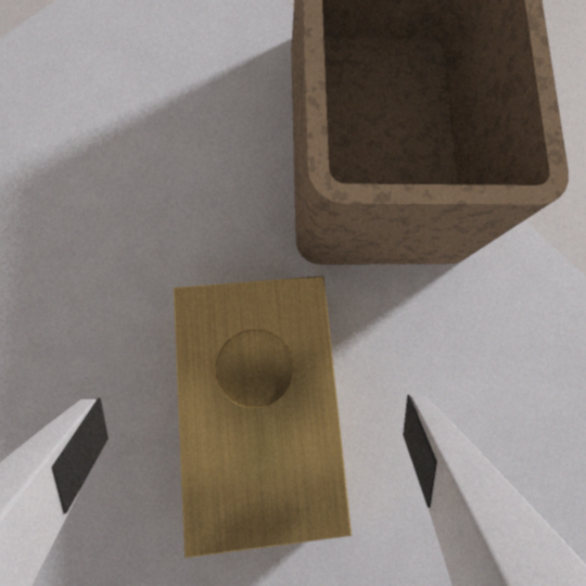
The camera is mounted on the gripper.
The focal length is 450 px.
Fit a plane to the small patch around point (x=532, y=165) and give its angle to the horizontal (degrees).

approximately 90 deg

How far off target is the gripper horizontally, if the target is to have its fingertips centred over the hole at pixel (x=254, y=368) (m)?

approximately 0.013 m

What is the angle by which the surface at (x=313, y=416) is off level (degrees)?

approximately 0 deg

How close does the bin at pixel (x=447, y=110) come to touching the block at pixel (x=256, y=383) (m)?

approximately 0.010 m

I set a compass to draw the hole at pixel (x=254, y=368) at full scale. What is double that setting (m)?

approximately 0.023 m

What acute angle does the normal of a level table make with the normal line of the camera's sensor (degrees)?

approximately 12 deg

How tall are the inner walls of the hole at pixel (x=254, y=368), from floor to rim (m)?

approximately 0.003 m

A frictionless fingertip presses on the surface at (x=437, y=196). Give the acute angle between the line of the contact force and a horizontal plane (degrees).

approximately 90 deg

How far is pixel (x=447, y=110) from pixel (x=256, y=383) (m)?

approximately 0.131 m

